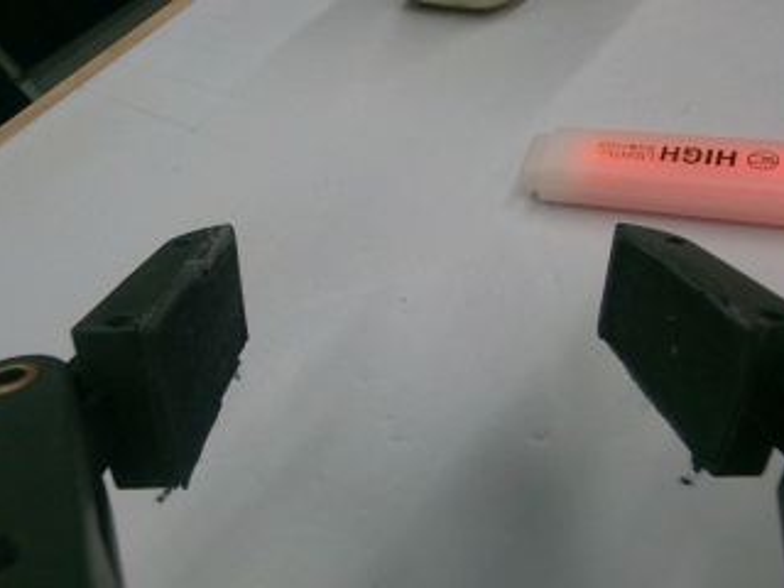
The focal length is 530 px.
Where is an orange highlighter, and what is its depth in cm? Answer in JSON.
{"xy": [723, 182], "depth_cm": 14.1}
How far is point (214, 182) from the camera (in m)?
0.24
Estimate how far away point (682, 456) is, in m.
0.12
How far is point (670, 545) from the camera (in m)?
0.11
